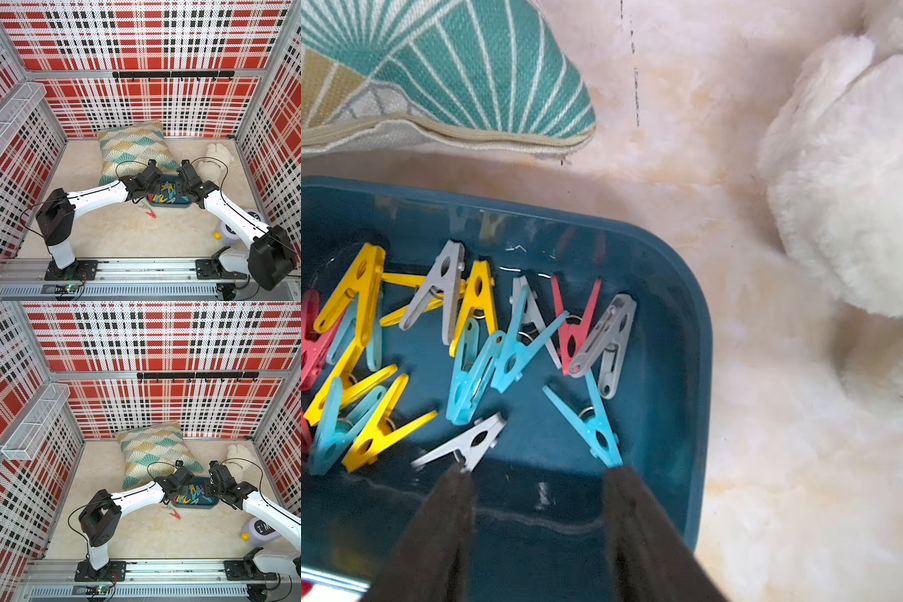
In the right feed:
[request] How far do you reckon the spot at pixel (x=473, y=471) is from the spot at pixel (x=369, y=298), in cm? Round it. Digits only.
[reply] 11
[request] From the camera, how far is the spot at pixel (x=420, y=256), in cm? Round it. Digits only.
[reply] 23
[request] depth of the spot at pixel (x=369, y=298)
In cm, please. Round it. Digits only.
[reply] 21
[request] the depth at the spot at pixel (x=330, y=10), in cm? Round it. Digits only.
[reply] 12
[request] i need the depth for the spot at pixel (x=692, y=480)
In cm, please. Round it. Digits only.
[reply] 17
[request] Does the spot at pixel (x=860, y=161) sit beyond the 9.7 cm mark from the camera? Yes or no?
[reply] yes
